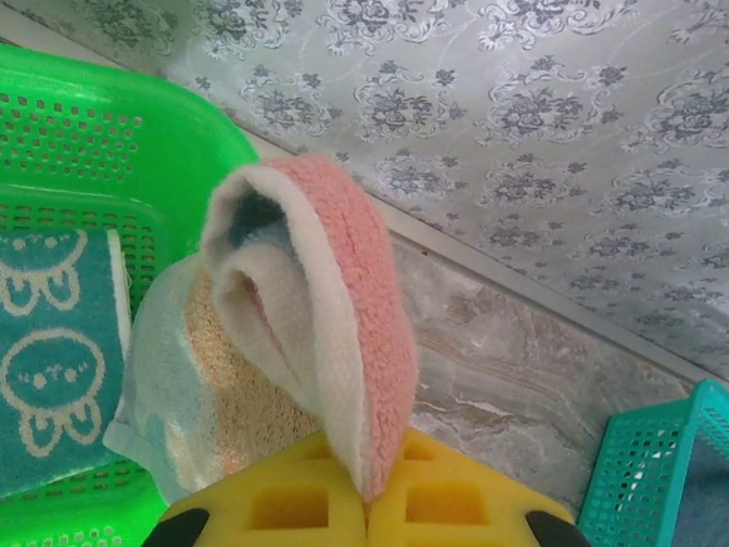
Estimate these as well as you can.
Q: Find the distance between the spot at pixel x=193, y=77 and the camera. (Unit: cm) Answer in a sentence.
A: By my estimate, the spot at pixel x=193, y=77 is 34.1 cm from the camera.
Q: How far is the teal towel at x=14, y=349 from where the picture was taken, in cm? Answer in a sentence.
A: The depth of the teal towel at x=14, y=349 is 26.0 cm.
Q: I'd like to know the distance between the spot at pixel x=193, y=77 and the spot at pixel x=33, y=308. (Unit: cm) Answer in a sentence.
A: The direct distance between the spot at pixel x=193, y=77 and the spot at pixel x=33, y=308 works out to 18.4 cm.
Q: Using depth, how far is the teal towel at x=14, y=349 from the spot at pixel x=496, y=90, in cm? Answer in a sentence.
A: Between the teal towel at x=14, y=349 and the spot at pixel x=496, y=90, the distance is 30.4 cm.
